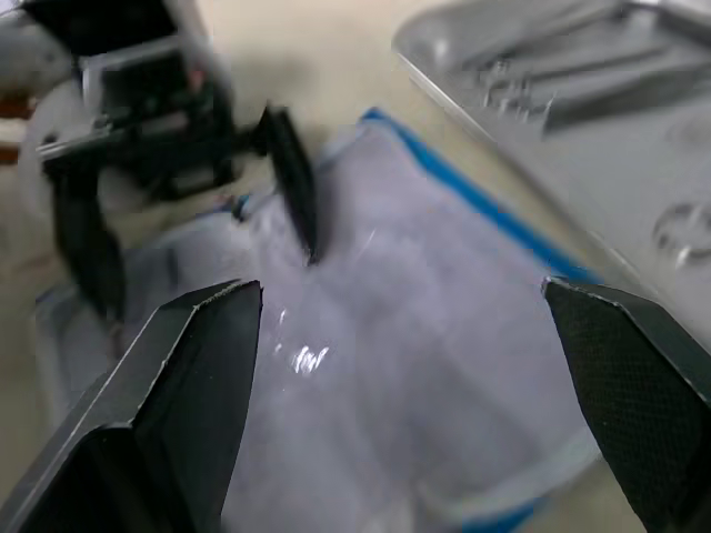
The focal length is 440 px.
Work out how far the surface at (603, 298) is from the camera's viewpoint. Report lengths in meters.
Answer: 0.075 meters
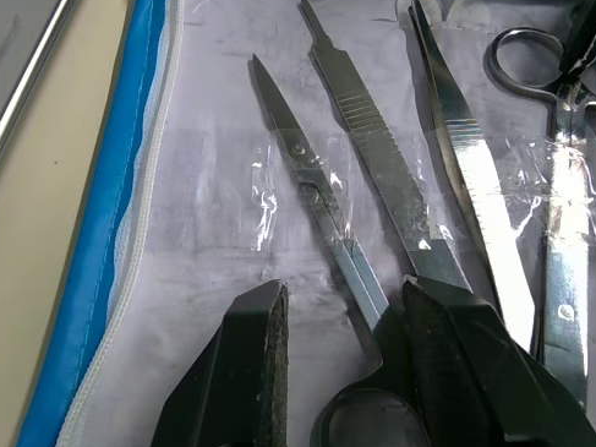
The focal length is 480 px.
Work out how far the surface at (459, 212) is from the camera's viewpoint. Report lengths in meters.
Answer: 0.116 meters
